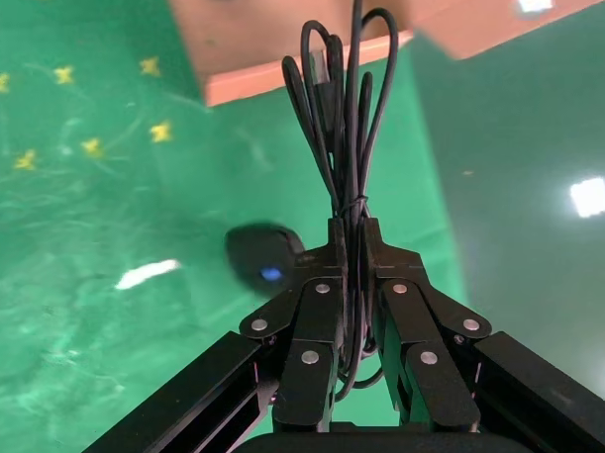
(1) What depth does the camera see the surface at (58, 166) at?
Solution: About 328 mm.
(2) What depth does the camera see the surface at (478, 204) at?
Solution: About 449 mm.
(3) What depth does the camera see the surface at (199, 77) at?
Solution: About 361 mm.
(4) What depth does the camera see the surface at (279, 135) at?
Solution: About 380 mm.
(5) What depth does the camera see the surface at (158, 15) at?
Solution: About 354 mm.
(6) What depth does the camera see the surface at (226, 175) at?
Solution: About 365 mm.
